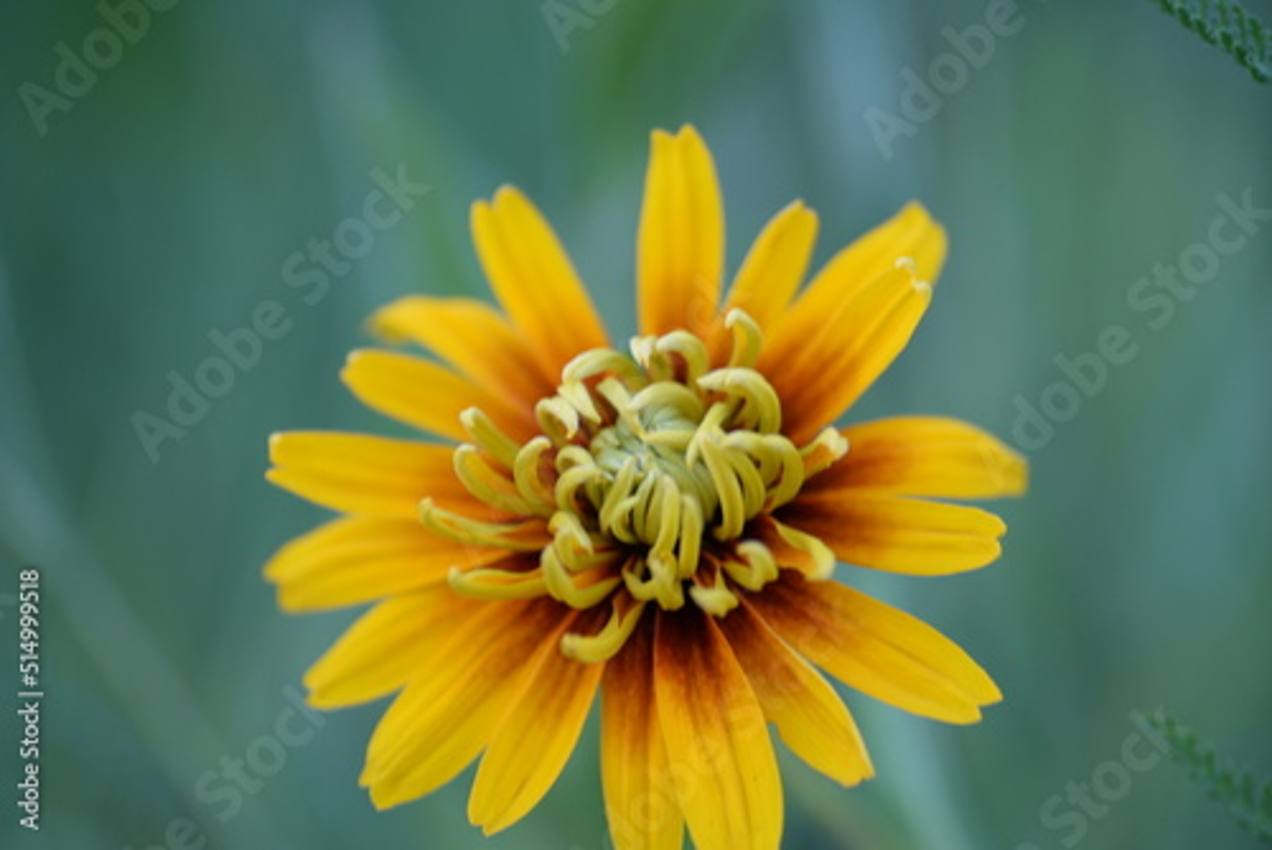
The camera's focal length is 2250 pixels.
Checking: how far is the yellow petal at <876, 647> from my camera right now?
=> Approx. 20.3 cm
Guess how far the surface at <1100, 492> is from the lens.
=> Approx. 29.3 cm
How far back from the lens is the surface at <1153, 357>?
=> Approx. 29.7 cm
